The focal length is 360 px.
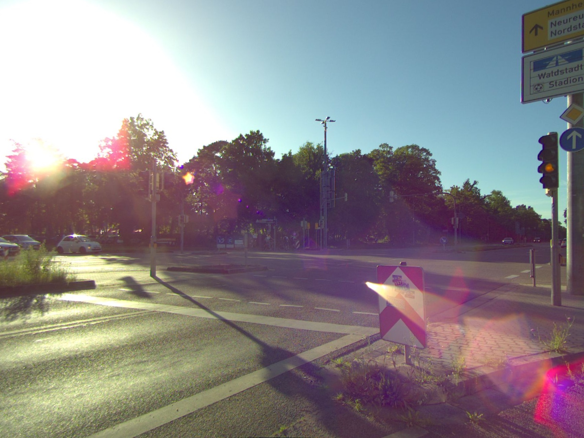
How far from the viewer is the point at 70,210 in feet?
234

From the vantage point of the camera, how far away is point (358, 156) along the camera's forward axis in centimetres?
6614

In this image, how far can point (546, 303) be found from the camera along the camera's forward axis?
751 centimetres

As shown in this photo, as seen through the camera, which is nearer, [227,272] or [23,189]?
[227,272]

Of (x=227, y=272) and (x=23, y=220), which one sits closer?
(x=227, y=272)

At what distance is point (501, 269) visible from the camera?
1419 cm

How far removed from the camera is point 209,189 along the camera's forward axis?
52.9 meters

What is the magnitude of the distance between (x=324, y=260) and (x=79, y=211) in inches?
2834

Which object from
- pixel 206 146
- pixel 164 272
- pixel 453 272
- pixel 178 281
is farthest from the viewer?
pixel 206 146

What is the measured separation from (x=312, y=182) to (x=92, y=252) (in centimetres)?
3651

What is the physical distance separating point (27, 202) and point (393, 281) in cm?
7967

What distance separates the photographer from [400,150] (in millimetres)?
74170

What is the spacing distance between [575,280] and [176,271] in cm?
1227

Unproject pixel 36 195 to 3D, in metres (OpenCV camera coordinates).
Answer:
(-48.69, -4.27, 66.73)

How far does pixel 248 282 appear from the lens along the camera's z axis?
31.2 feet

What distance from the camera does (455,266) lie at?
15.4 metres

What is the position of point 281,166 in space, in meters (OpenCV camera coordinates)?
(-1.57, -7.71, 55.40)

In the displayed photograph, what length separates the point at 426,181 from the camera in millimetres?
77884

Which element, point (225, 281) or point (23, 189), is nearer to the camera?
point (225, 281)

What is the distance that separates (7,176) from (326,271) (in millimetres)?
80760

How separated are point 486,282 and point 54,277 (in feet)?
37.5

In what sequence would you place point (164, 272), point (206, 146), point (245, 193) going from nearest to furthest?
1. point (164, 272)
2. point (245, 193)
3. point (206, 146)

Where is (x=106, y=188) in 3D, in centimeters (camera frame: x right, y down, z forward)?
(-2379, -374, 4507)
